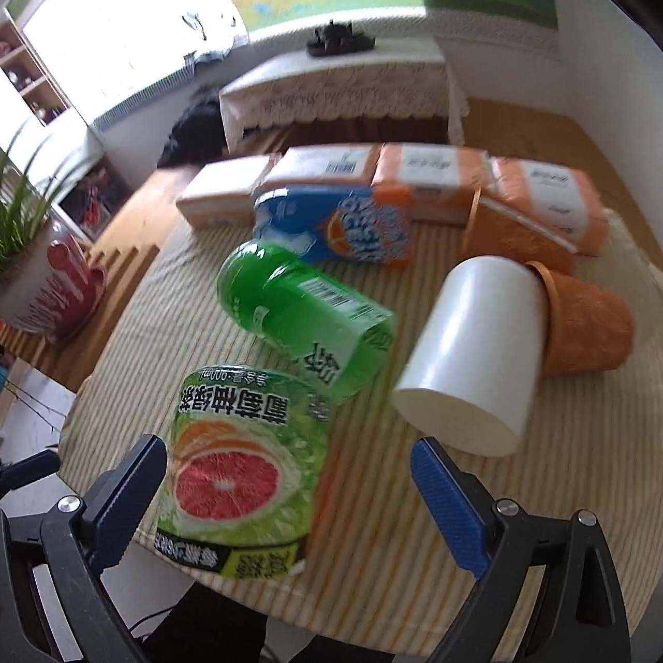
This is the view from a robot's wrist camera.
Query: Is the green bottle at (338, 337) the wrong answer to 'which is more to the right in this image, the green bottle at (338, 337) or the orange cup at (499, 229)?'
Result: yes
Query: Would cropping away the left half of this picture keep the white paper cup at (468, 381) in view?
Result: yes
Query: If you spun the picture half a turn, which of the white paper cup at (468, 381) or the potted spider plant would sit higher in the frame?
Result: the white paper cup
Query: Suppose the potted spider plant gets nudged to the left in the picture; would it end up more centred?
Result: no
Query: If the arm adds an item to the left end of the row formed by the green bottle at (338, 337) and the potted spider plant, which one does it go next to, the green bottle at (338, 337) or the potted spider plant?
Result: the potted spider plant
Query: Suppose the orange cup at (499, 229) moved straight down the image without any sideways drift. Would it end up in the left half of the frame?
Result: no
